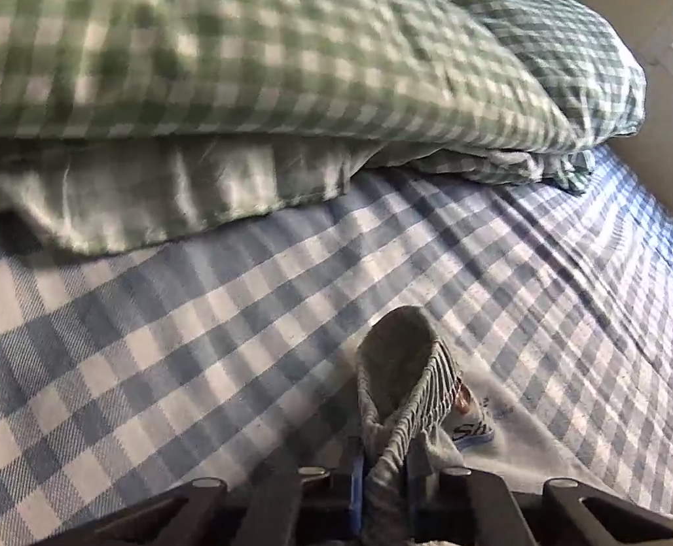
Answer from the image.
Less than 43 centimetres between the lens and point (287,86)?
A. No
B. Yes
B
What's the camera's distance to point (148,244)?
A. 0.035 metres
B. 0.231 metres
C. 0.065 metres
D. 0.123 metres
B
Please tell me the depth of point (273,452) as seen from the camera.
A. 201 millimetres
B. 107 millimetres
A
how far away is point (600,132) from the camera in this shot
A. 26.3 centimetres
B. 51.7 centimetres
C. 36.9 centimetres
B
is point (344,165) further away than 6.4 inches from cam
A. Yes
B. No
A
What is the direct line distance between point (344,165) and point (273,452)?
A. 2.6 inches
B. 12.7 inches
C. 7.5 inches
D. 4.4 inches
C
